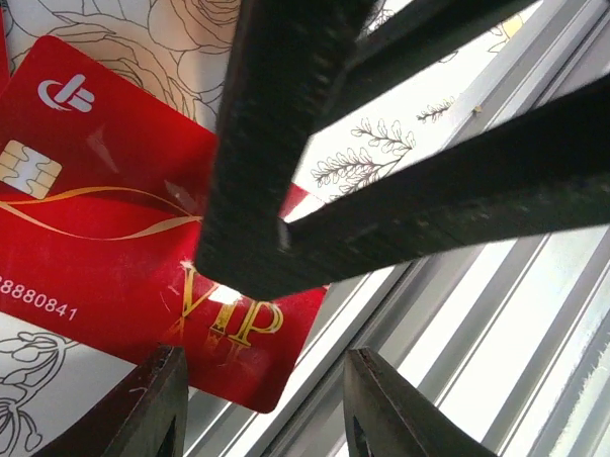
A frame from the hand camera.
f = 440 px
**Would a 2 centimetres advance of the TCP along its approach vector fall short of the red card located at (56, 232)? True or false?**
false

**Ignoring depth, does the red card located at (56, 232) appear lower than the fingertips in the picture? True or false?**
False.

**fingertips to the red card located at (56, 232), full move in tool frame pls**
The hand-frame displacement from the fingertips to the red card located at (56, 232) is 4.4 centimetres left, 3.0 centimetres up and 0.7 centimetres forward.

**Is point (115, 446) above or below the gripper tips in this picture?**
Point (115, 446) appears below the gripper tips in the picture.

